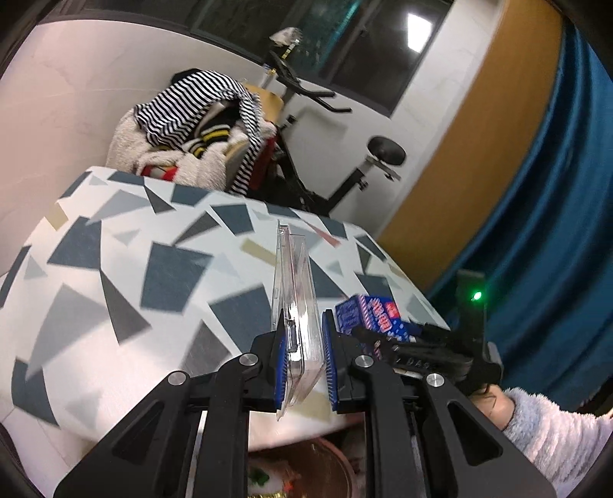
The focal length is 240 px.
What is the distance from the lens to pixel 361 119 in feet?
3.977

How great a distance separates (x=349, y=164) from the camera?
1337 mm

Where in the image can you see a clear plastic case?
(293, 291)

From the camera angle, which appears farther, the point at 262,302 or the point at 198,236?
the point at 198,236

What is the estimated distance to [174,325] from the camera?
0.267m

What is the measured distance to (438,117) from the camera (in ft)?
3.380

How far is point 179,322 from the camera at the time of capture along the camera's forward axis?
10.79 inches

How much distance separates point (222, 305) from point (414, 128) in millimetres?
1354

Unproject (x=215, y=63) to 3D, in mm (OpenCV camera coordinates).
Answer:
(-484, -1030, 889)

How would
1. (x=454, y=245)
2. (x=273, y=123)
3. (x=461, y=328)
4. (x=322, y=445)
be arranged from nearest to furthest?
(x=461, y=328) < (x=322, y=445) < (x=454, y=245) < (x=273, y=123)

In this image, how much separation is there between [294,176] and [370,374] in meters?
1.226

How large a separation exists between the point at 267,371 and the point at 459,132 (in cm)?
88.4

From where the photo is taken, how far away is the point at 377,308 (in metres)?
0.278

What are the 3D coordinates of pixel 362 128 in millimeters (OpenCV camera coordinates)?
(342, -749, 1229)

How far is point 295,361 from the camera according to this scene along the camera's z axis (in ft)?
0.298

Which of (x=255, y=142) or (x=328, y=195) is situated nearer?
(x=255, y=142)

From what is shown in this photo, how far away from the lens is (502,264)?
1.842 feet

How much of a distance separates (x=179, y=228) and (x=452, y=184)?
32.53 inches
